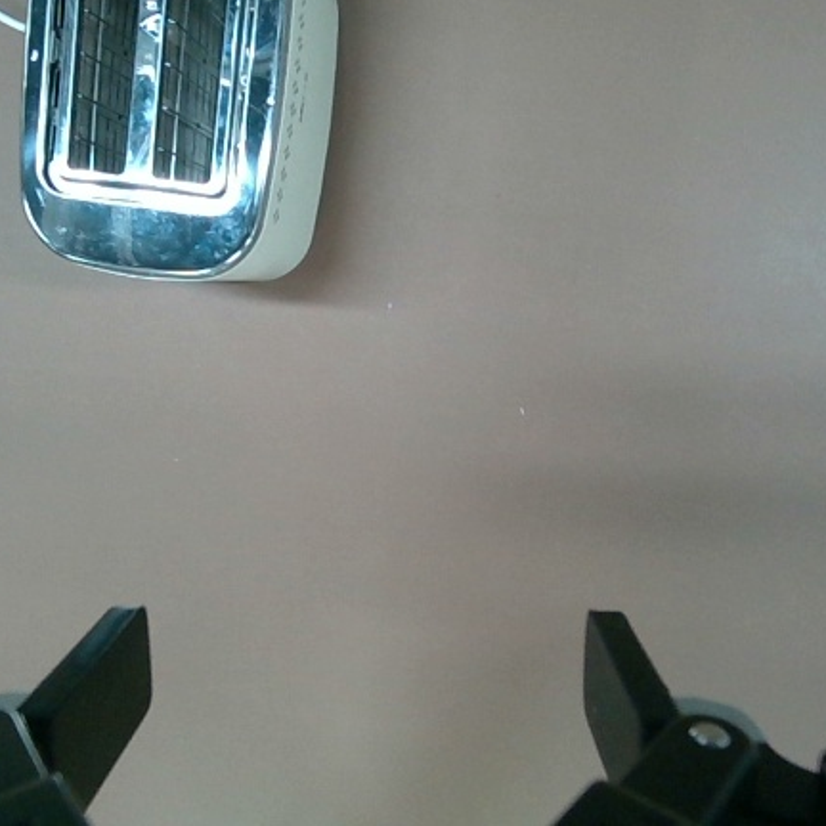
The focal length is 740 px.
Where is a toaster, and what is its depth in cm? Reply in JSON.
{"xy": [184, 27], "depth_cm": 45.9}
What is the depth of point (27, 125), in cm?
44.4
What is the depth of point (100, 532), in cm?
65.8
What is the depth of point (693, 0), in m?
0.572
